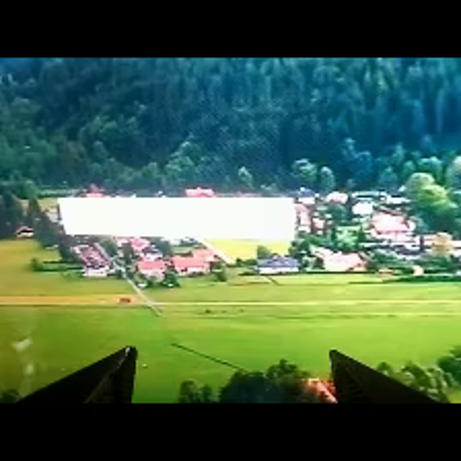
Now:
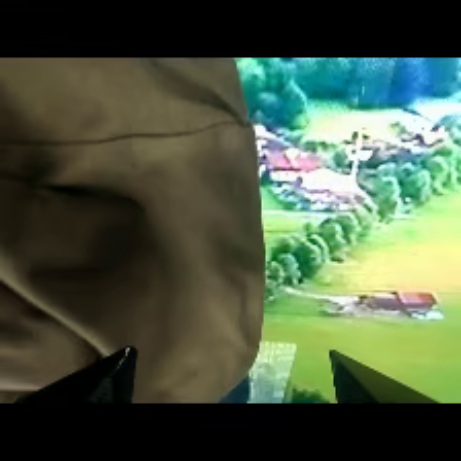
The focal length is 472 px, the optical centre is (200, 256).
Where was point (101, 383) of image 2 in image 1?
on the gripper
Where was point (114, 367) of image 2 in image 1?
on the gripper
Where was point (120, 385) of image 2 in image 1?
on the gripper
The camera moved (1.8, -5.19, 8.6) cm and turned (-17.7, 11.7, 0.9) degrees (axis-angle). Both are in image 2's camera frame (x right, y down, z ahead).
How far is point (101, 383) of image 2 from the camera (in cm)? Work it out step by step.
Match in image 1: it moves with the camera, so can't triangulate
Estimated depth: about 15.7 cm
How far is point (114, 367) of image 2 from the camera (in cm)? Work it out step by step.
Match in image 1: it moves with the camera, so can't triangulate
Estimated depth: about 17.0 cm
